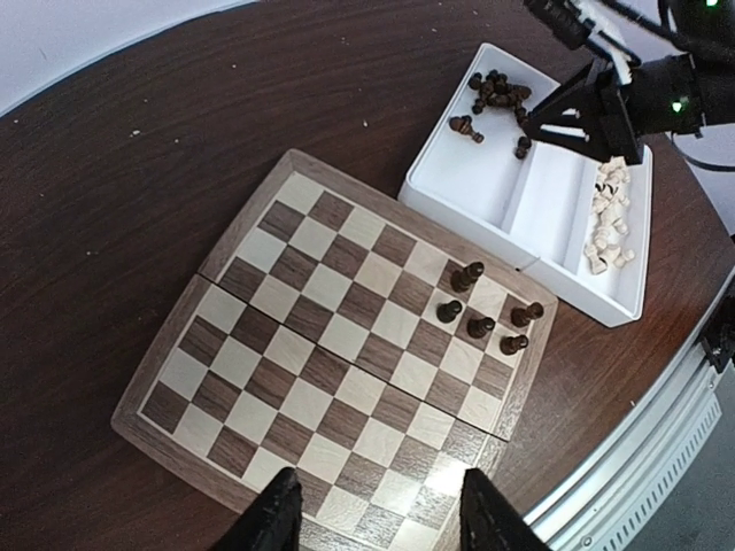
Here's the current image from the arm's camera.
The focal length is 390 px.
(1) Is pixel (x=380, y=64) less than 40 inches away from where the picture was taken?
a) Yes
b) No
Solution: a
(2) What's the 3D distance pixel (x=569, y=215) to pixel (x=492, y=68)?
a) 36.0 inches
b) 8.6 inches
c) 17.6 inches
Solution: b
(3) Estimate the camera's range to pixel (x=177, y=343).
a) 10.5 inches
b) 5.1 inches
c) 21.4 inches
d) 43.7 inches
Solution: a
